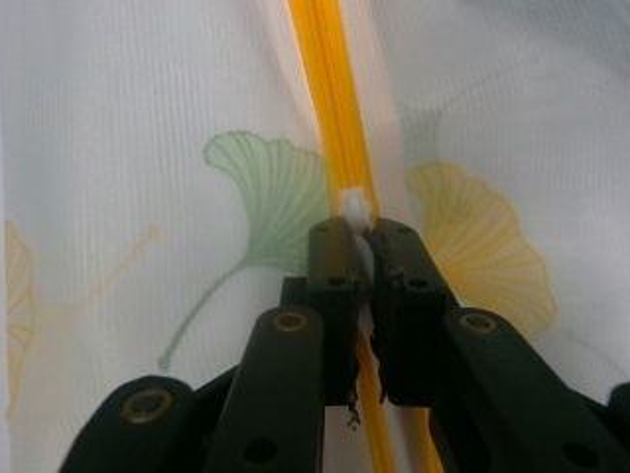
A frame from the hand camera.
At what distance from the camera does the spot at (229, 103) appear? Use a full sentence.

The spot at (229, 103) has a depth from the camera of 0.105 metres.

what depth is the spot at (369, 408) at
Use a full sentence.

The estimated depth of the spot at (369, 408) from the camera is 0.095 metres.

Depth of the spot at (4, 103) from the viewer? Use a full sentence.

Seen from the camera, the spot at (4, 103) lies at a depth of 0.121 metres.

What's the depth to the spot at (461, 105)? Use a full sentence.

The estimated depth of the spot at (461, 105) from the camera is 0.119 metres.

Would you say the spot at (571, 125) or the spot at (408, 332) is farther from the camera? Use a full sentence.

Comparing the spot at (571, 125) with the spot at (408, 332), the object at greater depth is the spot at (571, 125).

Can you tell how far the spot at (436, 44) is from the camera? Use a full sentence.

Measured from the camera, the spot at (436, 44) is 0.127 metres away.

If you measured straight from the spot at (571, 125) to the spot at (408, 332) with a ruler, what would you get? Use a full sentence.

The spot at (408, 332) lies at a distance from the spot at (571, 125) of about 0.093 metres.

